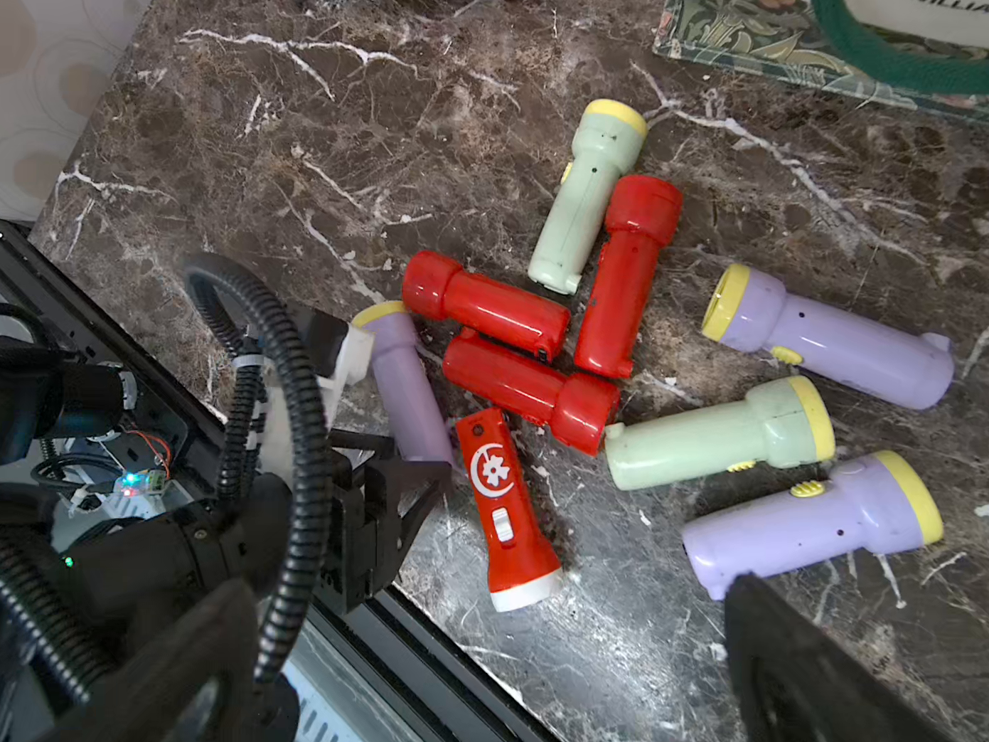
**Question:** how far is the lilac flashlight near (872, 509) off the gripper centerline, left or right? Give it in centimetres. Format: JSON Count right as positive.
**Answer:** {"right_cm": 20}

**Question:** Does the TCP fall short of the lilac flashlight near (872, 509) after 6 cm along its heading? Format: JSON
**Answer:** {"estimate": true}

